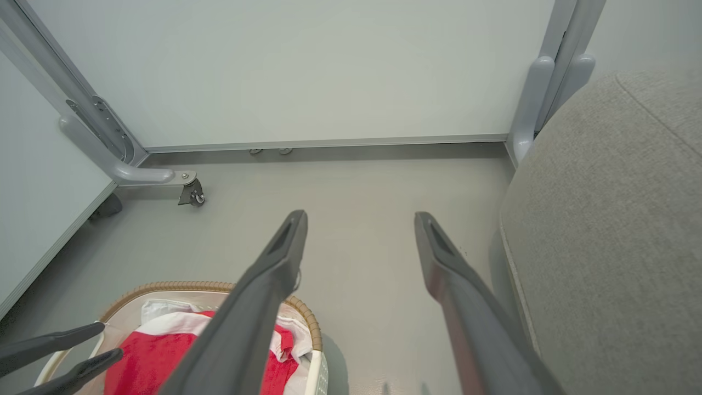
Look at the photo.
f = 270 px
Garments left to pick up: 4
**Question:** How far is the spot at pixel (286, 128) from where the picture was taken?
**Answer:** Along the camera's viewing axis, the spot at pixel (286, 128) is 627mm out.

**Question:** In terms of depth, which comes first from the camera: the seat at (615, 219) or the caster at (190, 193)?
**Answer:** Between the seat at (615, 219) and the caster at (190, 193), the one that comes first in depth is the seat.

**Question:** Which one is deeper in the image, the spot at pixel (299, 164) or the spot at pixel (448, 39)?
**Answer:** Between the spot at pixel (299, 164) and the spot at pixel (448, 39), the one that lies farther from the camera is the spot at pixel (299, 164).

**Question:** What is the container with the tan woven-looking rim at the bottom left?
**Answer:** Basket

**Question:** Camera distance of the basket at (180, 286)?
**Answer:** From where the picture was taken, the basket at (180, 286) is about 342mm away.

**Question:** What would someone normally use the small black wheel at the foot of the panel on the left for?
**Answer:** It lets the panel be rolled across the floor.

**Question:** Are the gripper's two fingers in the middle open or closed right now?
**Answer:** The gripper is open, with a wide gap between its fingers.

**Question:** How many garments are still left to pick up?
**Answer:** 4 garments

